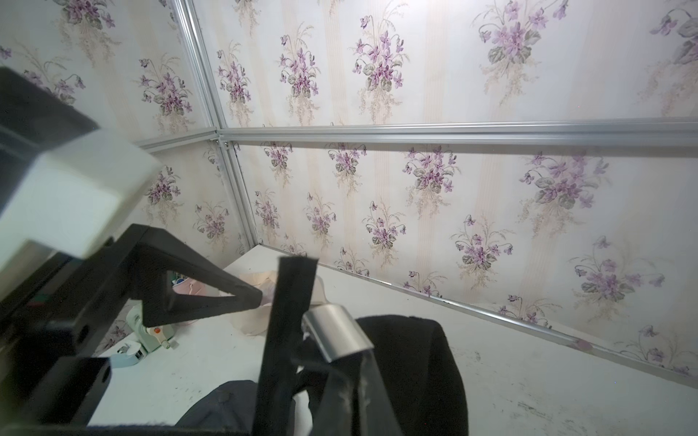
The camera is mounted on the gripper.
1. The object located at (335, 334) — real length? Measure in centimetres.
2.2
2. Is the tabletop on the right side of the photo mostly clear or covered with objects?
The right side of the tabletop is mostly clear.
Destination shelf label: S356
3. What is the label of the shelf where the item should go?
The item should go to shelf S356.
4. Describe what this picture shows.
A black gripper reaches over a white table with dark items and some small objects on it, in front of walls covered in purple floral wallpaper.
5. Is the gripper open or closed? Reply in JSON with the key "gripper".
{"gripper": "open"}
